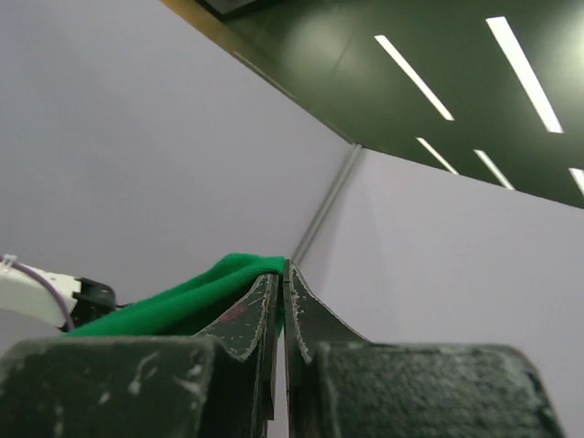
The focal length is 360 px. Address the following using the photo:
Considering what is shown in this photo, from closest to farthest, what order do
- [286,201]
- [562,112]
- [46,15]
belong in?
1. [46,15]
2. [286,201]
3. [562,112]

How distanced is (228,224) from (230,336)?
2.925 ft

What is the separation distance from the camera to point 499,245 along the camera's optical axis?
24.37 inches

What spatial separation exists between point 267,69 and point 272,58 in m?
0.08

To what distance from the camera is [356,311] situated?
0.83m

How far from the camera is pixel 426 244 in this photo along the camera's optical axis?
2.438 ft

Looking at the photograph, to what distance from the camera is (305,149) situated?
1.00 metres

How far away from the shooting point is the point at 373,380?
0.03 meters

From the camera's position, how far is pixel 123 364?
0.03 m

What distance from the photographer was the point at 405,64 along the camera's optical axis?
191.3cm

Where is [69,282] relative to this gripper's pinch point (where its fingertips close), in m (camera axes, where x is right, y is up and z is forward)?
(-0.314, -0.066, 0.357)

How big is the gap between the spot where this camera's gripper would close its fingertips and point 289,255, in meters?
0.93

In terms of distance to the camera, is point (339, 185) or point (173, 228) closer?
point (173, 228)

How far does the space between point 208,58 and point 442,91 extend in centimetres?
155.3

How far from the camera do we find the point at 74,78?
0.71m

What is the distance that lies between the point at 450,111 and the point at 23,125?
79.84 inches

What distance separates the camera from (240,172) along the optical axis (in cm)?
92.9

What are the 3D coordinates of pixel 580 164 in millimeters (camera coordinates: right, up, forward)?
(1536, 305, 1878)

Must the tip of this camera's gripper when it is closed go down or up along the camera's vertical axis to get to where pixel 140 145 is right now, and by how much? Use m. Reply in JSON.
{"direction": "up", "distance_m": 0.193}

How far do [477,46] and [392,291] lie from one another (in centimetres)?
139.6

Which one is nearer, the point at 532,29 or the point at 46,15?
the point at 46,15

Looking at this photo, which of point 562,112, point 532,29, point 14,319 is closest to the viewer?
point 14,319

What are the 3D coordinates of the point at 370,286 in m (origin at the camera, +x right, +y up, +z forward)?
(0.180, -0.149, 0.822)

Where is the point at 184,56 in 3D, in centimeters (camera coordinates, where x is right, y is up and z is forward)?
(-24.1, 37.3, 79.8)

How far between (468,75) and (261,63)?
4.675ft

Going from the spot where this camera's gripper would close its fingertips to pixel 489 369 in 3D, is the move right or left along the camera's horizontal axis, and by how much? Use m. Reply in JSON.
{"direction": "right", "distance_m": 0.022}
